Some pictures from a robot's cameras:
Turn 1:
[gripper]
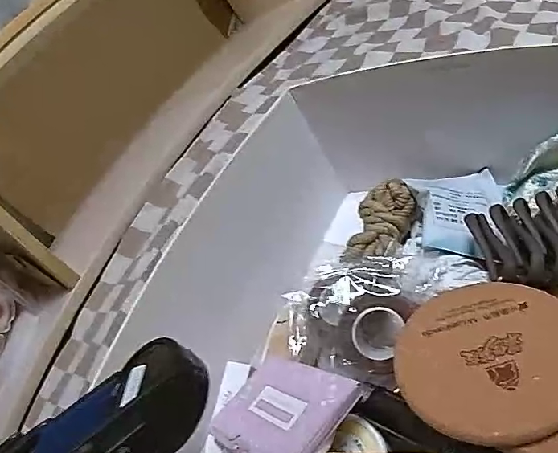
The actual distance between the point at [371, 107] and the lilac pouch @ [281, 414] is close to 231 mm.
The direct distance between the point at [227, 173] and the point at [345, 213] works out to 133 mm.
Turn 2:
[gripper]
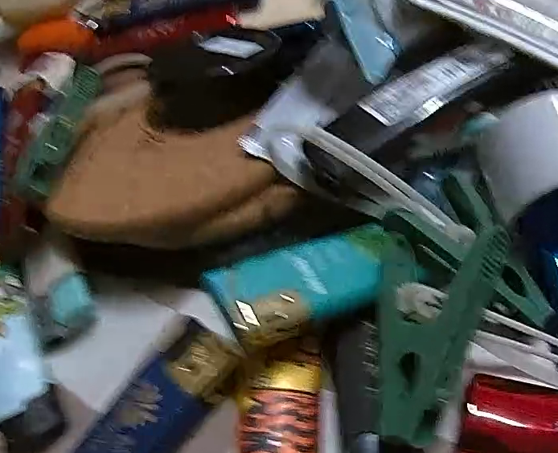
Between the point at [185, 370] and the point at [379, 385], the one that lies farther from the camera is the point at [185, 370].
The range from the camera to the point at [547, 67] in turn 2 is 135 mm.
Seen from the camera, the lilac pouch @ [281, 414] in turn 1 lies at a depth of 255 mm.
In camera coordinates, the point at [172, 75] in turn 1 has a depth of 955 mm.
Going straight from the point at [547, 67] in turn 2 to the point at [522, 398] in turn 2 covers 102 mm.
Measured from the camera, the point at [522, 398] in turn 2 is 103 mm away.
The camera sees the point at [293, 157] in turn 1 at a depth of 393 mm.
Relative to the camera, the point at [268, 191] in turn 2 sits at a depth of 145 mm.
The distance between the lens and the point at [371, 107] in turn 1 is 366 mm.
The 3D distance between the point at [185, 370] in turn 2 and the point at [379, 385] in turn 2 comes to 52 mm.
